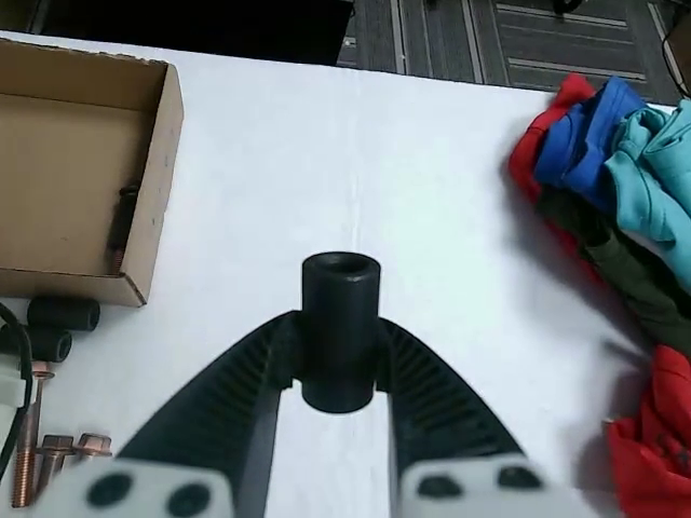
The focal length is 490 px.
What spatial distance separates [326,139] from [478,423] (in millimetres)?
320

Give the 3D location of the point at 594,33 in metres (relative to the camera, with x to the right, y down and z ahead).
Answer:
(0.770, -0.725, 1.568)

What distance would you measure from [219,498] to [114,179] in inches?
12.19

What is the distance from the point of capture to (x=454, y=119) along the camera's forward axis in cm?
41.4

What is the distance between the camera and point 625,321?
0.355m

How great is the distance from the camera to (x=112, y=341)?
0.289m

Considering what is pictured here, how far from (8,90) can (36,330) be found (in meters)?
0.189

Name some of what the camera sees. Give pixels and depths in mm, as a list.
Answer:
- short black cylindrical sleeve [340,329]: 125 mm

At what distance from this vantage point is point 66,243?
308 millimetres

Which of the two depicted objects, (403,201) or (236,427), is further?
(403,201)

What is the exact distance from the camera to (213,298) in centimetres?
31.0

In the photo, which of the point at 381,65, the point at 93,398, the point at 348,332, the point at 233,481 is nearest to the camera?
the point at 233,481

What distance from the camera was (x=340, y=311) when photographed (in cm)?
12.3

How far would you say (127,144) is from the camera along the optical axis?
1.138 ft

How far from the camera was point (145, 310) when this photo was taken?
300 millimetres

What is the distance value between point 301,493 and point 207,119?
26.8 cm

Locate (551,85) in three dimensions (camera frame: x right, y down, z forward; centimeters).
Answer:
(57.2, -50.6, 142.4)

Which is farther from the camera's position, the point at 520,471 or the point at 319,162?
the point at 319,162
